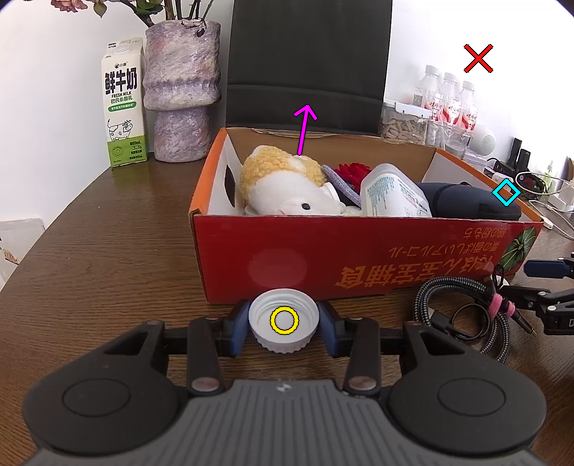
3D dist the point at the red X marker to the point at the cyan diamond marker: 499 mm
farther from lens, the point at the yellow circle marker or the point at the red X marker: the point at the red X marker
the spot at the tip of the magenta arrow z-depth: 386 mm
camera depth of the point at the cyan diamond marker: 233 mm
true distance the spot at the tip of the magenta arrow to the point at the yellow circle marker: 355 mm
